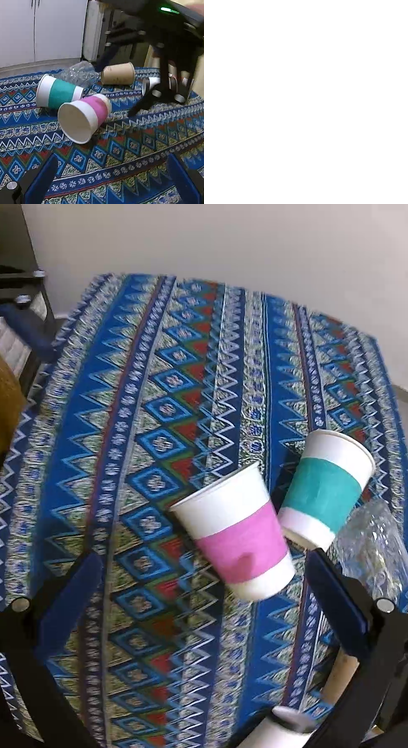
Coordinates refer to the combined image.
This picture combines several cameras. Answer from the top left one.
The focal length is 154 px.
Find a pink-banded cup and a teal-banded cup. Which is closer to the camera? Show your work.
Pink-banded cup: at (85, 116), depth ≈ 23.5 cm
Teal-banded cup: at (58, 95), depth ≈ 29.2 cm
Depths: 23.5 < 29.2
Answer: pink-banded cup
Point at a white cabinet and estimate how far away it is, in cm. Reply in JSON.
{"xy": [38, 7], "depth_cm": 100.3}
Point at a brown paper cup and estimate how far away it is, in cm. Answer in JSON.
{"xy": [118, 73], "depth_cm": 42.0}
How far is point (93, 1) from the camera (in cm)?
114.4
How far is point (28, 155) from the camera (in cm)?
22.8
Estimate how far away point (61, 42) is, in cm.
134.9
